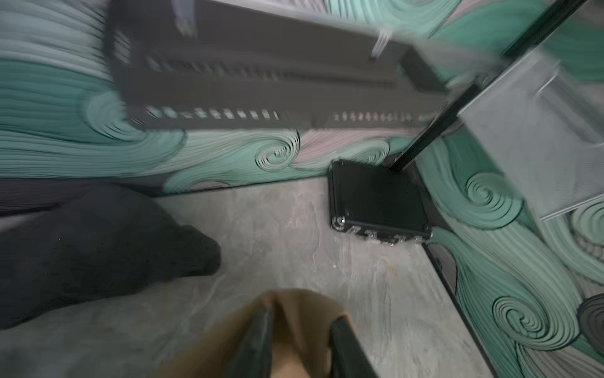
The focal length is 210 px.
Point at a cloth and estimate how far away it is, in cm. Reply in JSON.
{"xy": [105, 246], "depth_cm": 38.3}
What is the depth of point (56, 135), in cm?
33.7
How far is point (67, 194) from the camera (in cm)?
43.1
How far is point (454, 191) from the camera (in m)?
0.640
